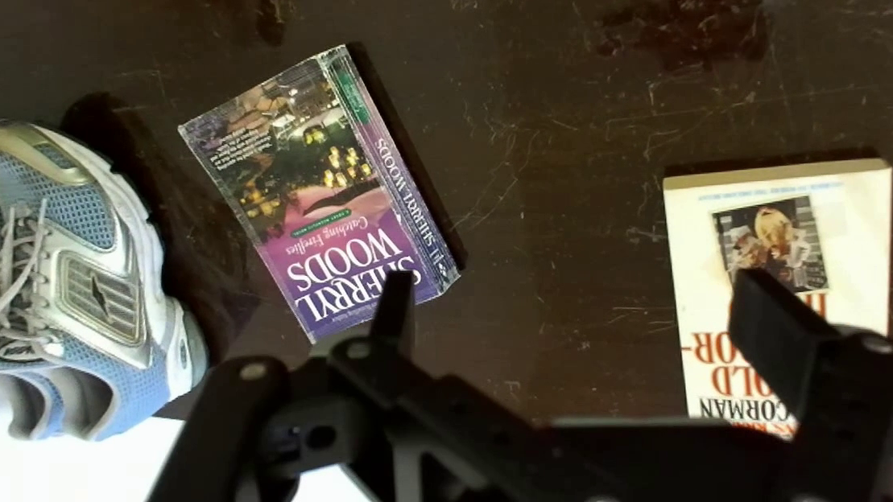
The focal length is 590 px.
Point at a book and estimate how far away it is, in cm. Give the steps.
Location: (295, 149)
Edges: (251, 239), (403, 161)
Size in the image = sqrt((403 - 251)**2 + (239 - 161)**2) = 171 px
Physical size ~ 11.3 cm
Distance = focal length * physical size / size in the image = 590 * 11.3 / 171 = 39.0 cm
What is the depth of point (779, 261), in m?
0.325
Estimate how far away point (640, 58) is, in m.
0.321
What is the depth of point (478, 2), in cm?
33.9
